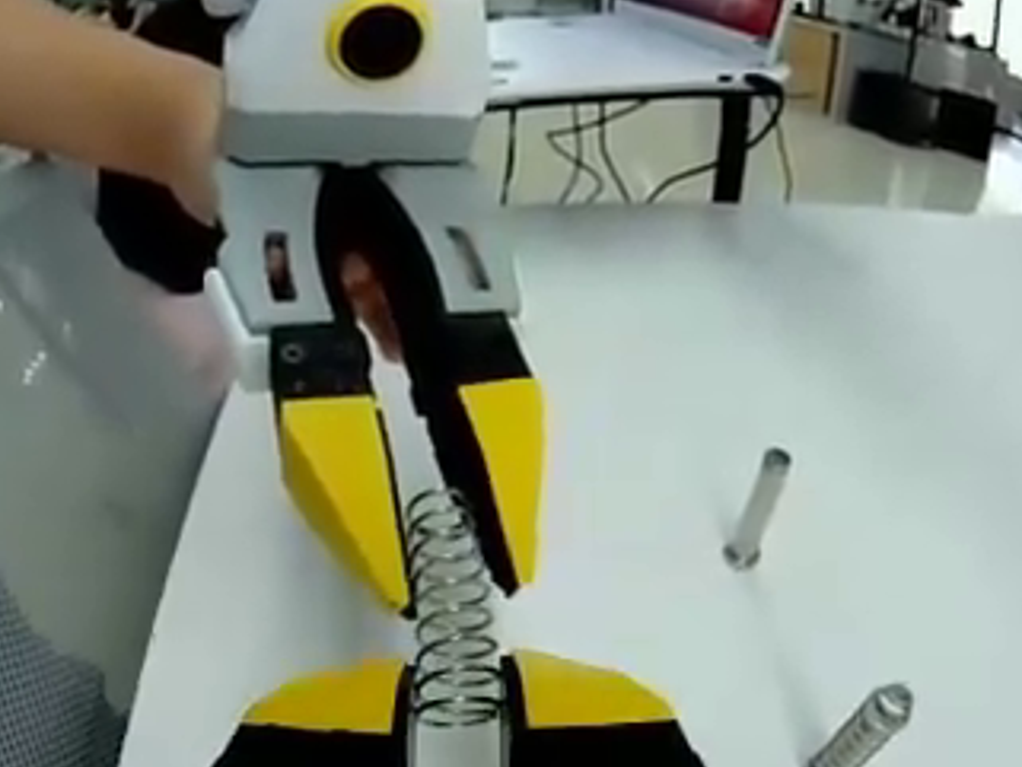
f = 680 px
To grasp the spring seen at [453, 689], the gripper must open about 1.6 centimetres.
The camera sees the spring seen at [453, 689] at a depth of 11.7 centimetres.
